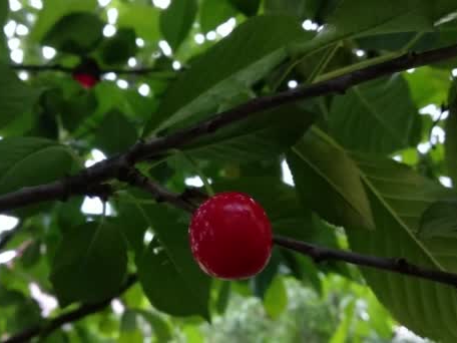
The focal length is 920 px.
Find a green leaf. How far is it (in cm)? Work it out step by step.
Pixel: (227, 75)
Endpoints: (143, 133), (294, 19)
Apparent size = sqrt((294 - 143)^2 + (133 - 19)^2) = 189 px
Physical size: about 5.4 cm
Depth = focal length * physical size / apparent size = 920 * 5.4 / 189 = 26.3 cm
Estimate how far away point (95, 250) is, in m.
0.34
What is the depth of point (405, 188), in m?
0.32
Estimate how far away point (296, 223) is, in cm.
34.1
